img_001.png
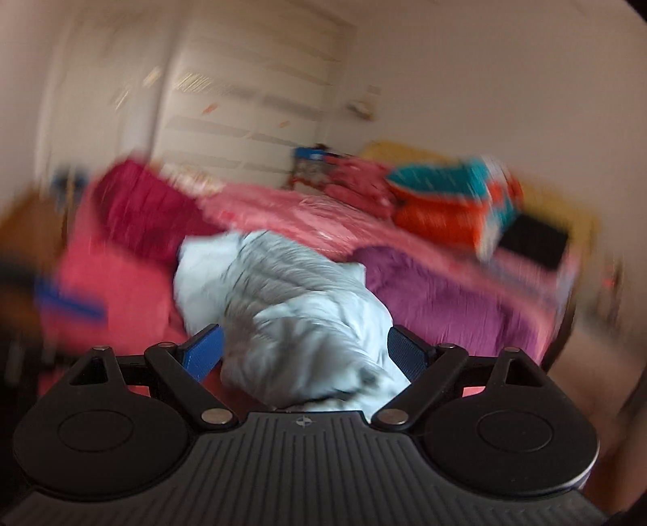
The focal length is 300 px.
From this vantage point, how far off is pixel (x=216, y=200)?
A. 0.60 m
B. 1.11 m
B

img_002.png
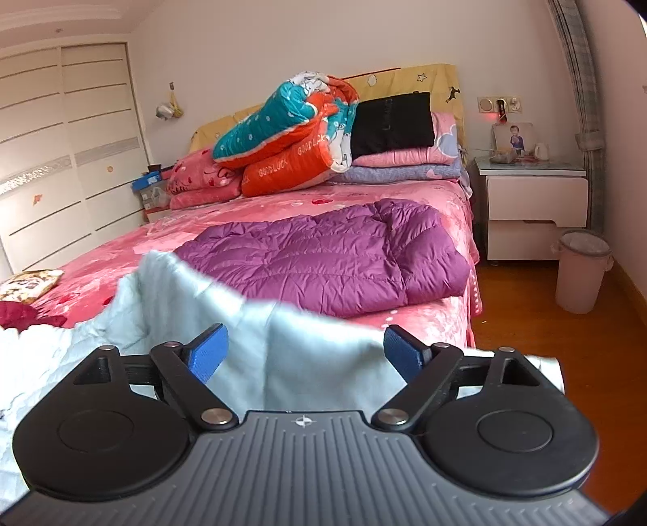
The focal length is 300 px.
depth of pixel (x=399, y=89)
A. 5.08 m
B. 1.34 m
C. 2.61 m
B

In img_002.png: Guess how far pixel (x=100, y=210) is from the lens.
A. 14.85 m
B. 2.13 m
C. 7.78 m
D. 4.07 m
B

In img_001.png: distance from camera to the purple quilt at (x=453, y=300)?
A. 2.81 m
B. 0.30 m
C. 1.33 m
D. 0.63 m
D

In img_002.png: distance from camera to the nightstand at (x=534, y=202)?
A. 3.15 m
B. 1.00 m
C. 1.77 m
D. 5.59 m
B

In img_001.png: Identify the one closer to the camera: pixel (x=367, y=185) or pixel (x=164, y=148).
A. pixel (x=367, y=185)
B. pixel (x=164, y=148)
A

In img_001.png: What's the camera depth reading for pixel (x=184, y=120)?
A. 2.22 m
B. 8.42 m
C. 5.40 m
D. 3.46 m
A

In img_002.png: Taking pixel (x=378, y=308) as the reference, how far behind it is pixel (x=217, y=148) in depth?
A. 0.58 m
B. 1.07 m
B

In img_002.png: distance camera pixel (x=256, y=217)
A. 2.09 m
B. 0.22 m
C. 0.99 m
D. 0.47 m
C

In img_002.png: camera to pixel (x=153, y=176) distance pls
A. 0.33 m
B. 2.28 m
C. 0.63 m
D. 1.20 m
B

